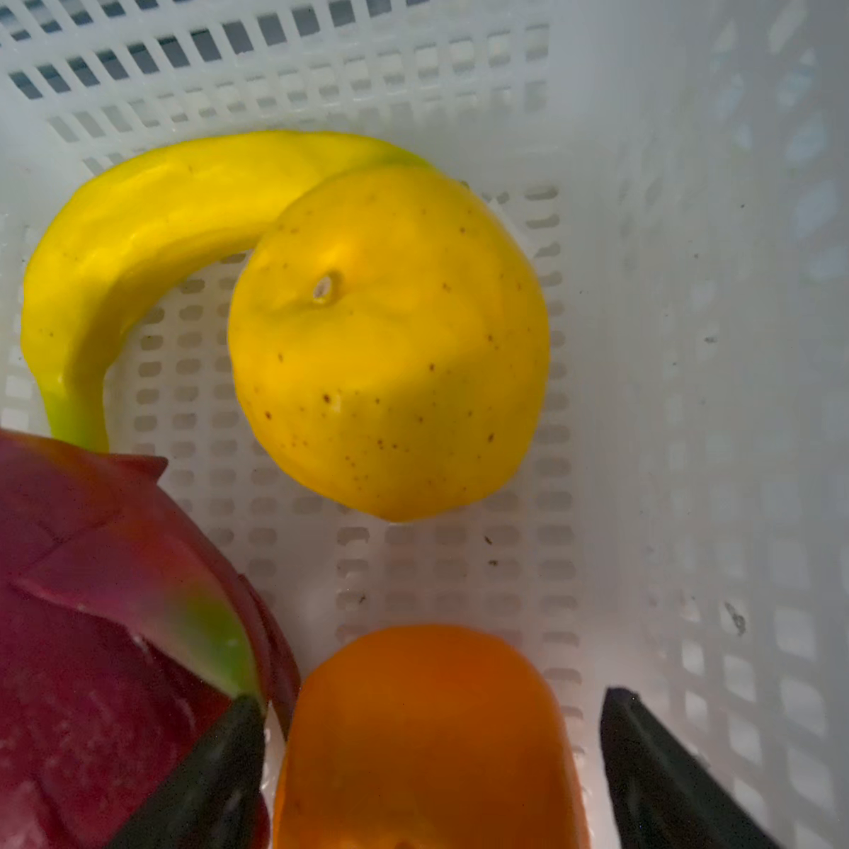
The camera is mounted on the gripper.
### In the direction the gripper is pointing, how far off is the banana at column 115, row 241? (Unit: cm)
9.4 centimetres in the pointing direction.

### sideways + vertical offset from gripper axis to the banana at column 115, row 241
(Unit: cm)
It's 9.2 centimetres to the left and 7.4 centimetres up in the gripper's frame.

